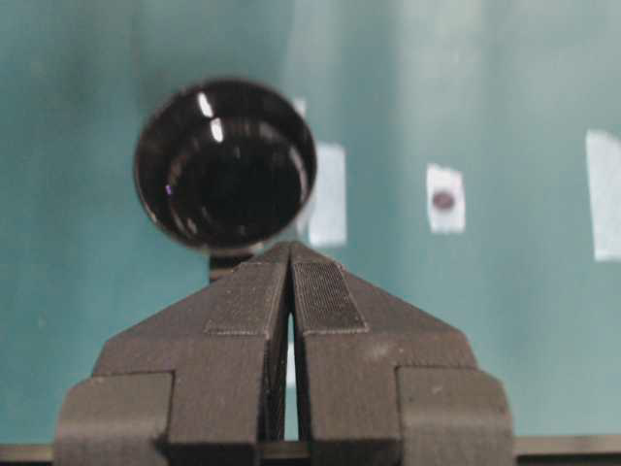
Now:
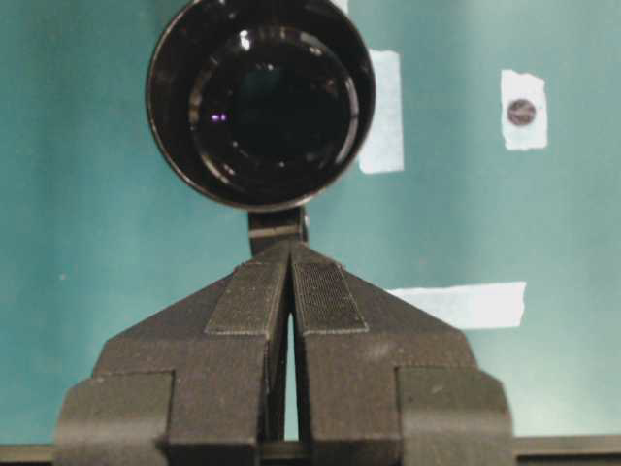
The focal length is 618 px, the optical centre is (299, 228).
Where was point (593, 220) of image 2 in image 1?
[504, 293]
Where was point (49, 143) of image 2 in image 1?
[41, 204]
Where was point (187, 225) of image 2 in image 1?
[155, 281]
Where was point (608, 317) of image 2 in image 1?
[519, 378]
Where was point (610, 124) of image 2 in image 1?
[516, 213]
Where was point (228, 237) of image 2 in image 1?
[191, 293]
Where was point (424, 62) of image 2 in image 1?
[365, 155]
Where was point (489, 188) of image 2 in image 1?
[417, 261]
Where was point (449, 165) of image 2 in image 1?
[384, 240]
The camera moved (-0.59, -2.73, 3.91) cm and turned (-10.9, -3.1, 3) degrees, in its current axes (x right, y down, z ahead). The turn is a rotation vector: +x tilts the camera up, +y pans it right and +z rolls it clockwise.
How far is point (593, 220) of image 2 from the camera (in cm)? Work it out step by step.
Same point in image 1: (504, 293)
Lens distortion: small
With the camera's turn undone = (504, 293) rotated by (10.9, 3.1, -3) degrees = (542, 163)
Parallax in y = 163 - 220 = -57 px
Pixels from centre = 163 - 228 = -65 px
Depth = (focal length * move down - pixels from centre * move ahead) / parallax = (618 * (-2.73) - (-65) * 3.91) / (-57) = (-1687.14 - (-254.15)) / (-57) = -1432.99 / (-57) = 25.1 cm
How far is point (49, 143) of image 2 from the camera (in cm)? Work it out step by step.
Same point in image 1: (41, 204)
Lens distortion: small
With the camera's turn undone = (41, 204) rotated by (10.9, 3.1, -3) degrees = (70, 99)
Parallax in y = 99 - 143 = -44 px
Pixels from centre = 99 - 228 = -129 px
Depth = (focal length * move down - pixels from centre * move ahead) / parallax = (618 * (-2.73) - (-129) * 3.91) / (-44) = (-1687.14 - (-504.39)) / (-44) = -1182.75 / (-44) = 26.9 cm
